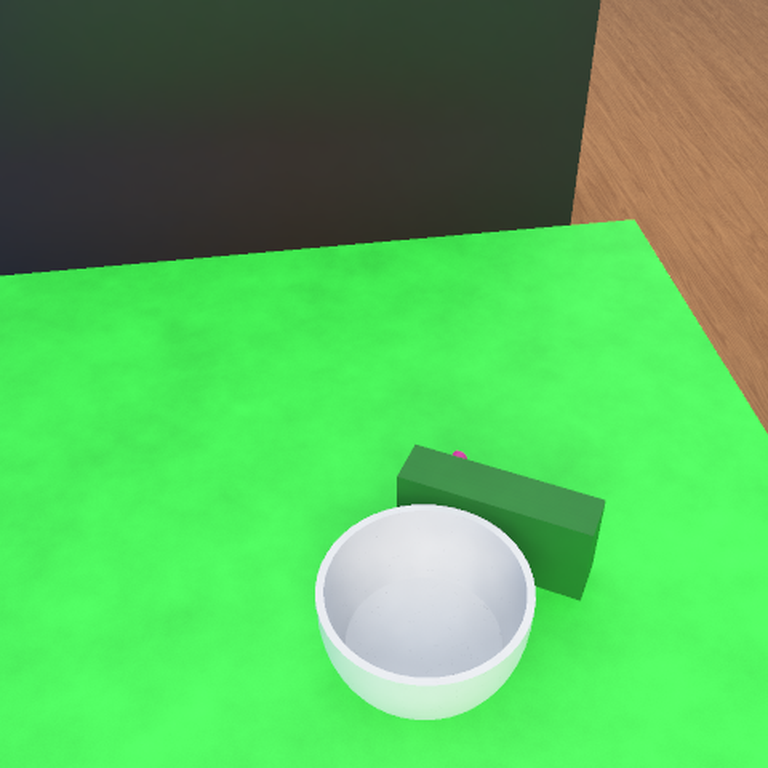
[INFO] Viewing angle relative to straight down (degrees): 48°
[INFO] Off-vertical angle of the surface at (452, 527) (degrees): 2°
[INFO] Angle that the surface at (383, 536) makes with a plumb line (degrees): 4°
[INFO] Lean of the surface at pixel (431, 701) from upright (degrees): 4°
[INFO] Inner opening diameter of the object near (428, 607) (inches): 4.1 inches
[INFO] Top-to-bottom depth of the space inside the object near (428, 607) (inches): 1.9 inches
